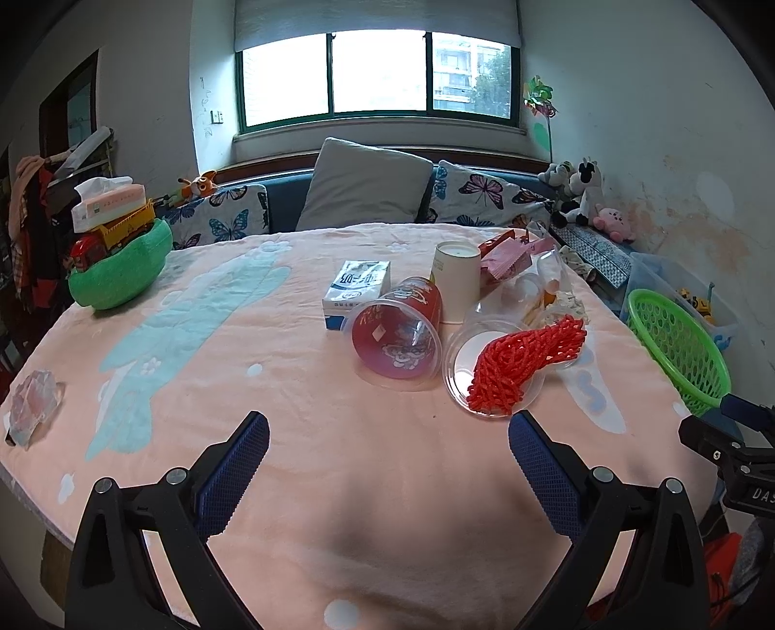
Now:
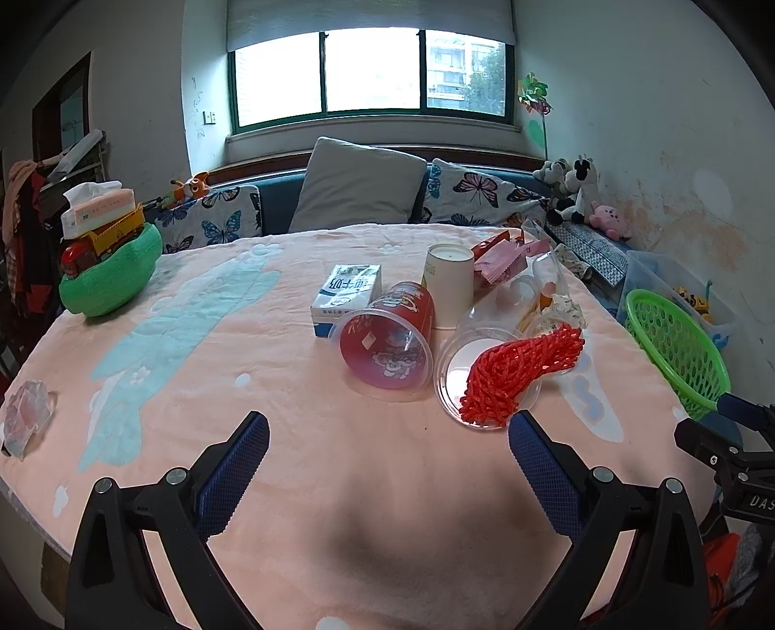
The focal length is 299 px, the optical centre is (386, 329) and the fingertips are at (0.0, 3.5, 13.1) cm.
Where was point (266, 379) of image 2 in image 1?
[278, 369]
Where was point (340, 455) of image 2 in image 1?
[352, 441]
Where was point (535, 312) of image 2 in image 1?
[539, 309]
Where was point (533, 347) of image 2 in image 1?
[537, 337]
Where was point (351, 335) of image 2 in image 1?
[362, 327]
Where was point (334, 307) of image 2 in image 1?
[346, 300]
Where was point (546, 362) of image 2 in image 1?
[550, 352]
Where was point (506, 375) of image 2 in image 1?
[512, 363]
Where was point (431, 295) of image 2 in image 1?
[439, 290]
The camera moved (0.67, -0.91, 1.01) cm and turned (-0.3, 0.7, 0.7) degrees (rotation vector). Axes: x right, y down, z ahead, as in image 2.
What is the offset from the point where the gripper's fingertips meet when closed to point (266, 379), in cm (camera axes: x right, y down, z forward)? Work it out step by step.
In image 1: (278, 369)
Lens distortion: too large to triangulate
Depth by eye ~ 28.6 cm
Right of the camera ~ -12.3 cm
Down from the camera ~ 5.1 cm
From the fingertips = (right, down, depth) - fingertips = (-12.3, 5.1, 28.6) - (0.0, 3.5, 13.1) = (-12.3, 1.6, 15.5) cm
Is that point where the fingertips would close? no
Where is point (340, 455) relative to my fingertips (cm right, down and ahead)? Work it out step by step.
In image 1: (352, 441)
Lens distortion: too large to triangulate
Depth by eye ~ 22.0 cm
Right of the camera ~ -3.7 cm
Down from the camera ~ 9.9 cm
From the fingertips = (right, down, depth) - fingertips = (-3.7, 9.9, 22.0) - (0.0, 3.5, 13.1) = (-3.7, 6.4, 8.9) cm
Is that point where the fingertips would close? no
